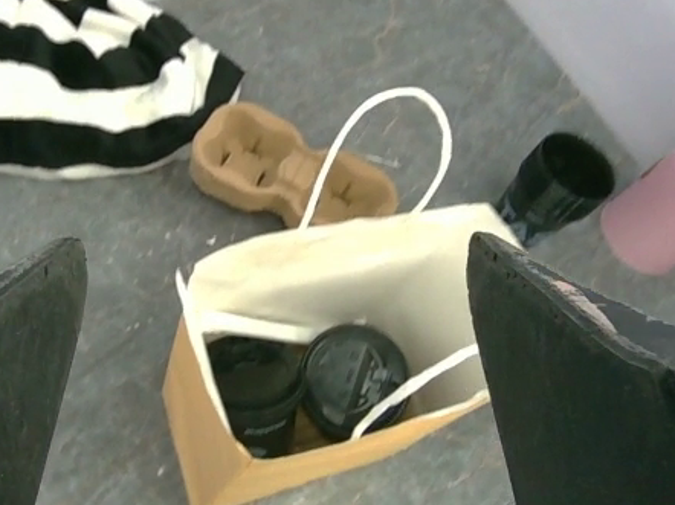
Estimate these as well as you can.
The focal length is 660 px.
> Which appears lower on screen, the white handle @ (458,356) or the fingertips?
the white handle @ (458,356)
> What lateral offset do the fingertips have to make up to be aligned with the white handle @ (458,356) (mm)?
126 millimeters right
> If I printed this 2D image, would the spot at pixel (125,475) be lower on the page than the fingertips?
yes
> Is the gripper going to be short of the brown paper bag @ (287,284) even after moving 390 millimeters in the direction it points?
no
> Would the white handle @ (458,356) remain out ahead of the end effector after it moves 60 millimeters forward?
yes
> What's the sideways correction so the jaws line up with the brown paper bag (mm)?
7 millimeters right
